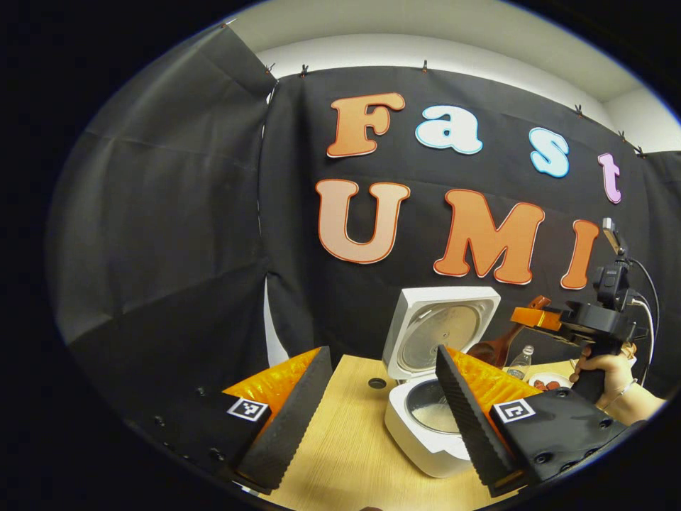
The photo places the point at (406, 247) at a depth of 27.8in.
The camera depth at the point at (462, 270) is 25.5in.
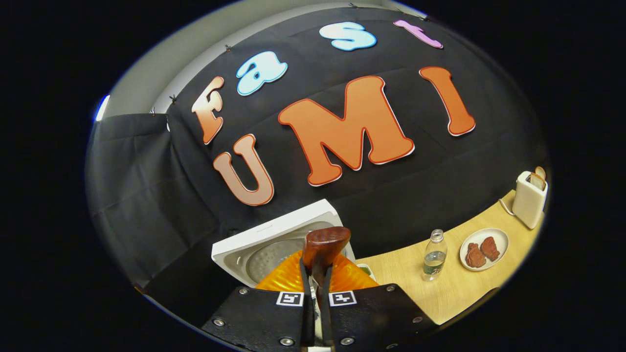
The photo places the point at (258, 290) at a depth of 2.4in.
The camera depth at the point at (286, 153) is 19.2in.
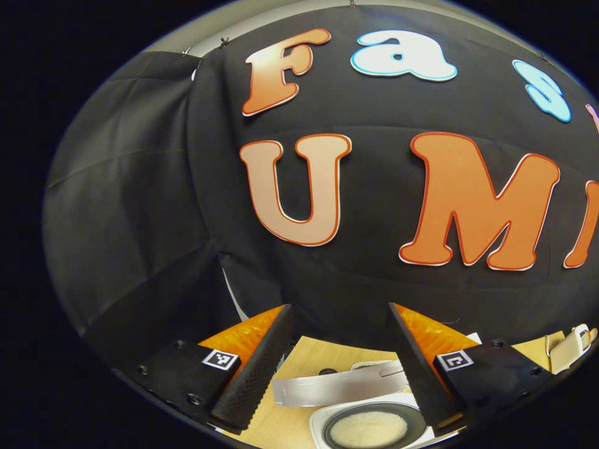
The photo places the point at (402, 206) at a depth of 13.7in.
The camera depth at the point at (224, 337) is 3.7in.
